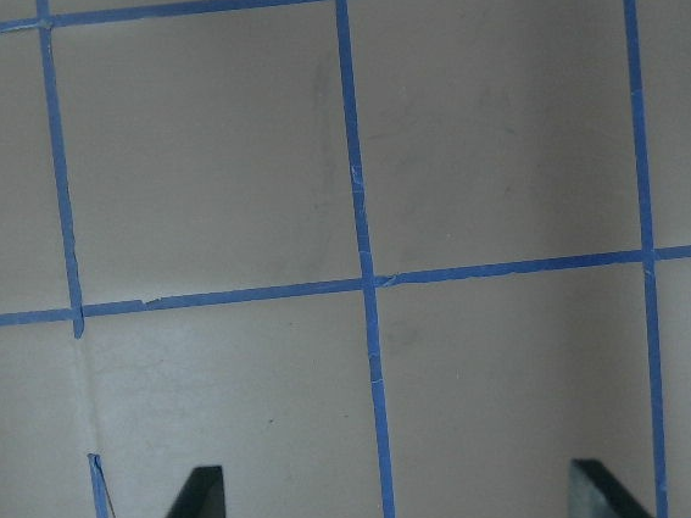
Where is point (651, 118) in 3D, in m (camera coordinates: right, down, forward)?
(0.255, -0.117, 0.472)

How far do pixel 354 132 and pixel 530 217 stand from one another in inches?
6.47

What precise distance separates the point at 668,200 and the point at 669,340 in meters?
0.119

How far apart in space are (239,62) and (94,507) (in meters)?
0.398

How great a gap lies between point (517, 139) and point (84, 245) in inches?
14.63

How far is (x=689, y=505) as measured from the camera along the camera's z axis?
0.486m

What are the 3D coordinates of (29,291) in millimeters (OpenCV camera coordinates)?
(-265, 28, 478)

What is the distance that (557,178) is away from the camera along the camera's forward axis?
0.474m

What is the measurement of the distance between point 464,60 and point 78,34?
318 millimetres

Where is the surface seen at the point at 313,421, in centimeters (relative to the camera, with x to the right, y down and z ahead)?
(-2.7, 13.9, 48.3)

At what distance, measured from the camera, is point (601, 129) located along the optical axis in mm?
473

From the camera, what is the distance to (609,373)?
48.1cm

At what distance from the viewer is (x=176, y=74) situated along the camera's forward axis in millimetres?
471

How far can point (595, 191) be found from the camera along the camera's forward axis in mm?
475

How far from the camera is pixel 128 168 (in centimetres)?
47.4

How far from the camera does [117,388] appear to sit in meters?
0.481

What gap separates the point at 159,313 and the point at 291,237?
0.130 meters

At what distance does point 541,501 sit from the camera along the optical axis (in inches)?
19.12
